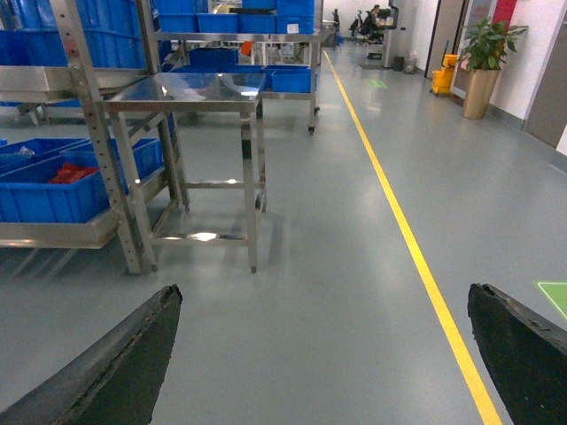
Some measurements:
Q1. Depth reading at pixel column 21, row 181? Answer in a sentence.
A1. The distance from the camera to pixel column 21, row 181 comes out to 4.8 ft.

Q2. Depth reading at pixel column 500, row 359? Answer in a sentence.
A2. The distance from the camera to pixel column 500, row 359 comes out to 0.3 ft.

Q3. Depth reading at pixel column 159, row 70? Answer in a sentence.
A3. The distance from the camera to pixel column 159, row 70 comes out to 5.9 ft.

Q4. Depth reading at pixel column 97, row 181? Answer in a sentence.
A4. The distance from the camera to pixel column 97, row 181 comes out to 4.7 ft.

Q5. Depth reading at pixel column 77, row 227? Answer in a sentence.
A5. The distance from the camera to pixel column 77, row 227 comes out to 4.3 ft.

